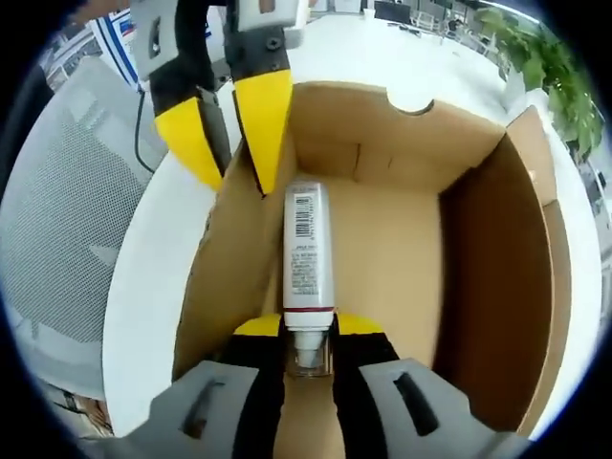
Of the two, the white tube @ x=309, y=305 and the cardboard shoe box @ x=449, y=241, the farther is the cardboard shoe box.
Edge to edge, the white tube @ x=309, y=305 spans 27 millimetres.
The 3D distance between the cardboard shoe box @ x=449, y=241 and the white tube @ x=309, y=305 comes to 123 millimetres.
